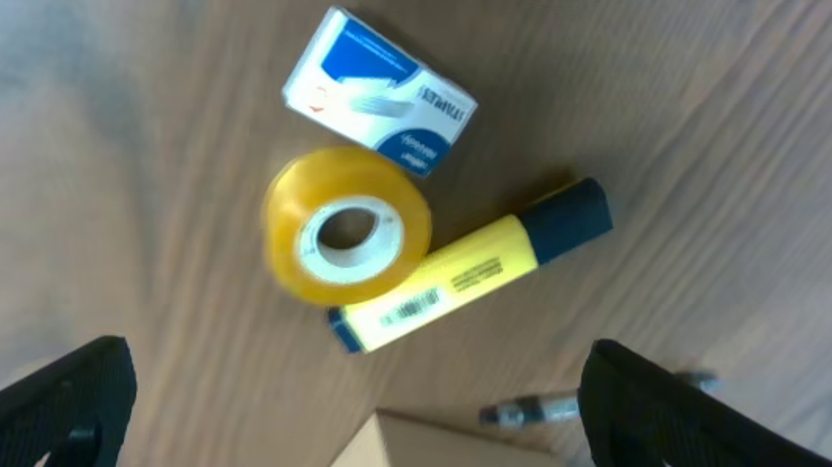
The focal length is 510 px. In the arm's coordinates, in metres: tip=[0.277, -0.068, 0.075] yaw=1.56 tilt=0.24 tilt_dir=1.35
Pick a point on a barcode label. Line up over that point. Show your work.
Barcode label: at (428, 300)
Spot straight below the gripper: (292, 170)
Offset right in the image ~ 0.048 m
Offset up in the image ~ -0.055 m
Image right, in the arm's axes = (cos(yaw), sin(yaw)) = (cos(1.56), sin(1.56)) = (0.011, 1.000)
Image up, in the arm's axes = (-sin(yaw), cos(yaw)) = (-1.000, 0.011)
Move = offset right * image right + offset up * image up = 0.048 * (0.011, 1.000) + (-0.055) * (-1.000, 0.011) = (0.056, 0.047) m
New position = tip + move = (0.277, -0.068) + (0.056, 0.047) = (0.333, -0.021) m
Length of the move = sqrt(0.056**2 + 0.047**2) = 0.073 m
Lined up to begin with (within 0.02 m)? 0.073 >= 0.02, so no
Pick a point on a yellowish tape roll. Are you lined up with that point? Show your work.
Yellowish tape roll: at (340, 179)
Spot straight below the gripper: (292, 170)
Offset right in the image ~ 0.014 m
Offset up in the image ~ -0.001 m
Image right, in the arm's axes = (cos(yaw), sin(yaw)) = (cos(1.56), sin(1.56)) = (0.011, 1.000)
Image up, in the arm's axes = (-sin(yaw), cos(yaw)) = (-1.000, 0.011)
Move = offset right * image right + offset up * image up = 0.014 * (0.011, 1.000) + (-0.001) * (-1.000, 0.011) = (0.001, 0.014) m
New position = tip + move = (0.277, -0.068) + (0.001, 0.014) = (0.278, -0.054) m
Length of the move = sqrt(0.001**2 + 0.014**2) = 0.014 m
Lined up (within 0.02 m)? 0.014 < 0.02, so yes
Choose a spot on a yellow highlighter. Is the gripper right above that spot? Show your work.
Yellow highlighter: at (503, 249)
Spot straight below the gripper: (292, 170)
Offset right in the image ~ 0.075 m
Offset up in the image ~ -0.036 m
Image right, in the arm's axes = (cos(yaw), sin(yaw)) = (cos(1.56), sin(1.56)) = (0.011, 1.000)
Image up, in the arm's axes = (-sin(yaw), cos(yaw)) = (-1.000, 0.011)
Move = offset right * image right + offset up * image up = 0.075 * (0.011, 1.000) + (-0.036) * (-1.000, 0.011) = (0.037, 0.075) m
New position = tip + move = (0.277, -0.068) + (0.037, 0.075) = (0.314, 0.007) m
Length of the move = sqrt(0.037**2 + 0.075**2) = 0.084 m
Lined up (within 0.02 m)? 0.084 >= 0.02, so no
